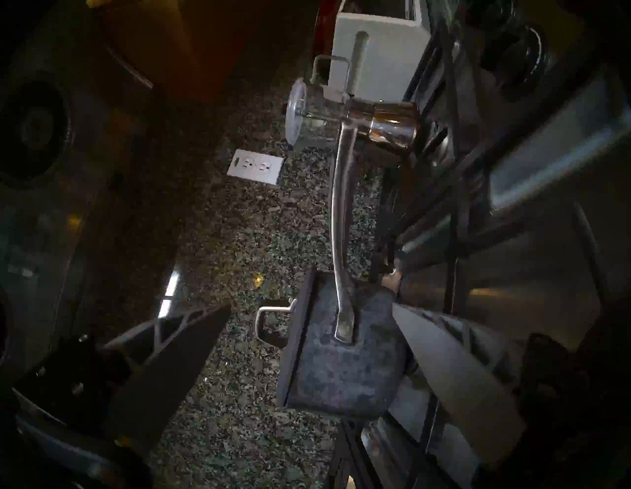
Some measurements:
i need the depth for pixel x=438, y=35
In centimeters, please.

27.9 centimeters

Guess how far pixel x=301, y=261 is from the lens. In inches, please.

18.6 inches

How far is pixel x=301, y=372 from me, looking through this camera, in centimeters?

19.1 centimeters

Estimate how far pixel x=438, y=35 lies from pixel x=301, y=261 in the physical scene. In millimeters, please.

433 millimeters

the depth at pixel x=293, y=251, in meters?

0.477 meters

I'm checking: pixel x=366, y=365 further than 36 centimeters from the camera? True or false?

false

